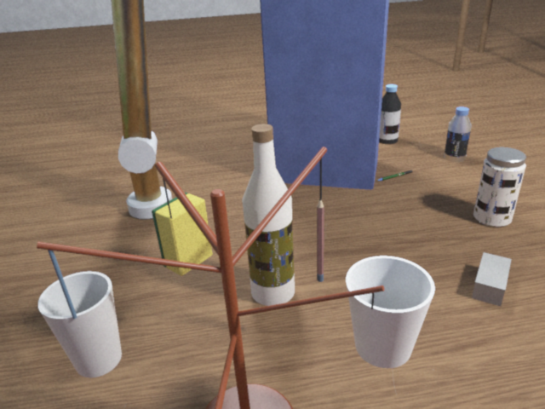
please estimate depth for the jar at pixel [499, 186]
=> Around 87.7 centimeters
Is point [163, 195] more in the foreground than the block at pixel [491, 279]?
=> No
Of point [450, 43] and the bottle at pixel [277, 234], which is a longer way from the camera?
=> Point [450, 43]
What's the z-distance of point [335, 149] from the camera?
=> Around 106.0 centimeters
Determine the distance from the jar at pixel [499, 186] to the bottle at pixel [277, 234].
=> Around 47.7 centimeters
What's the distance between the block at pixel [491, 279] and point [335, 149]?
=> Around 45.8 centimeters
How far are point [289, 216] and point [450, 43] from each other?
=> Around 215.3 centimeters
At what distance from the camera does point [357, 158] appear?
=> Around 105.6 centimeters
